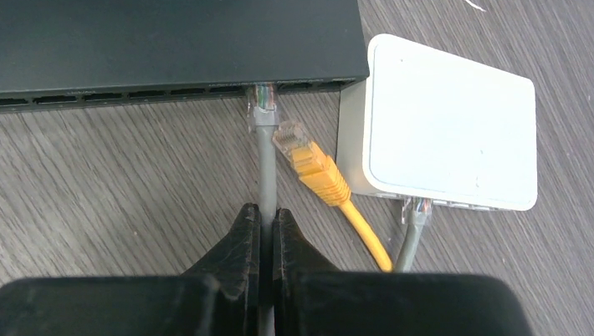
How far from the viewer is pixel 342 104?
16.8cm

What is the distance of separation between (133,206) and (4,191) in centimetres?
4.2

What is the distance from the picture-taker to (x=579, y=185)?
239 mm

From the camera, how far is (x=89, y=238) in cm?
12.6

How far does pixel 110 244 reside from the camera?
129 mm

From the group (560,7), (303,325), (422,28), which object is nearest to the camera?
(303,325)

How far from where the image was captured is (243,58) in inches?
4.98

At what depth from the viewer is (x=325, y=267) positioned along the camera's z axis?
0.275ft

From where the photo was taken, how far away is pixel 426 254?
18.6cm

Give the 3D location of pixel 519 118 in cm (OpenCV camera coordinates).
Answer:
(11.1, -2.5, 18.7)

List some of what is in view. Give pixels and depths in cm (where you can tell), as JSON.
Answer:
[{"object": "small white box", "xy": [453, 127], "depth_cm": 16.8}, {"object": "grey cable", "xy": [265, 169]}]

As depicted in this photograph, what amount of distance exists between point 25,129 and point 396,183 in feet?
0.461

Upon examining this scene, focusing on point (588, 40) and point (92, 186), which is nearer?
point (92, 186)

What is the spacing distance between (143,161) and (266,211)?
0.170 ft

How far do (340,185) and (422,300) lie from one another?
0.119m

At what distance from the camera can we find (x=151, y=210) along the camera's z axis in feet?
0.444

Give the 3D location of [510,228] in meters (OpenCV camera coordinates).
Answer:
(0.121, 0.035, 0.211)

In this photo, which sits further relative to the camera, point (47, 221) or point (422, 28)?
point (422, 28)
